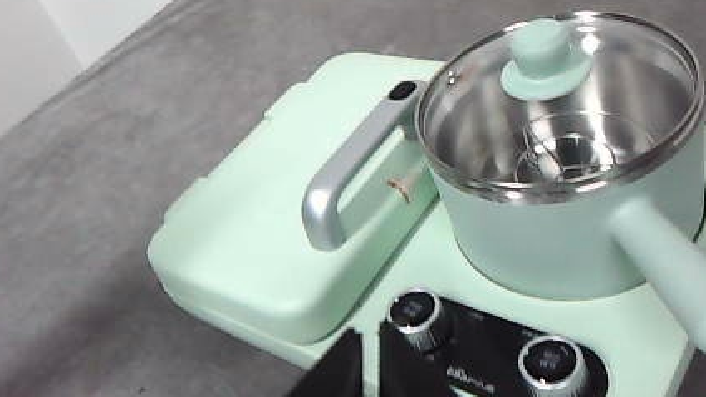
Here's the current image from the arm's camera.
Query: Suppose the photo is turned upside down. Does the long side handle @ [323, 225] end up nearer the bottom than the lid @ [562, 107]?
Result: no
Query: Which side edge of the image, right or left, would the lid reach if pushed sideways along the longest route out?
Result: left
Query: Would the long side handle have to shift right in the image to move horizontally toward the lid?
Result: yes
